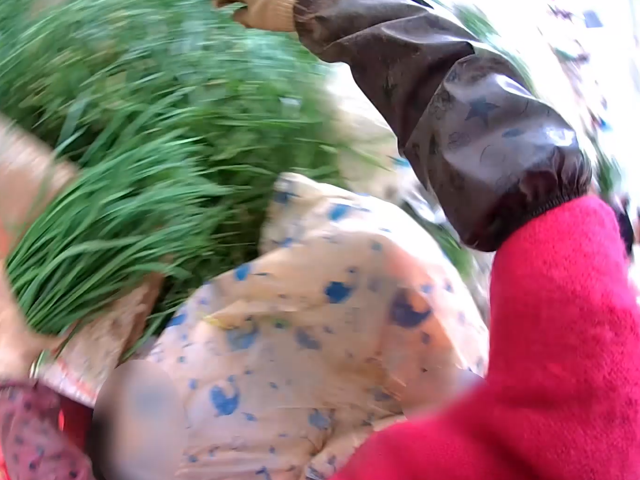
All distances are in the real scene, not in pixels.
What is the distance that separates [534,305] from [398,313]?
0.619 ft

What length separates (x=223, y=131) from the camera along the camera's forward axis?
1.454ft

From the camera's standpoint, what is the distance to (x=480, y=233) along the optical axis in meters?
0.153

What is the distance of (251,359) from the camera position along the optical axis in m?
0.375

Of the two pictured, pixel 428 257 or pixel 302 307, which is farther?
pixel 302 307

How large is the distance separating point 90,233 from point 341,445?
388 mm

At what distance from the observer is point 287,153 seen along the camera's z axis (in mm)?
513

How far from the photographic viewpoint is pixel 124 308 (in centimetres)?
31.4

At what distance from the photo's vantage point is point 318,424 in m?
0.352

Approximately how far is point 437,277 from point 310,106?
398 millimetres

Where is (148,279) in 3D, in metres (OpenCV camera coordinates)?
(-0.236, 0.054, 0.343)

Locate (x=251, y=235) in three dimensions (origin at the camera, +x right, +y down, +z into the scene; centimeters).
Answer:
(-13.5, -1.0, 55.7)

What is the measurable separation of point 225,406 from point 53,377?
0.911 feet

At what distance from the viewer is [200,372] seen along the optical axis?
30.2 centimetres

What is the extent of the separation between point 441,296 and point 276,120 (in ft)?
1.282

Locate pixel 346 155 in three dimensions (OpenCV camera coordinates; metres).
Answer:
(0.059, -0.180, 0.591)

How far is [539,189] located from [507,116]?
4.5cm

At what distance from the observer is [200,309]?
0.405m

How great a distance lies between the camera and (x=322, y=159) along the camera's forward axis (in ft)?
1.876
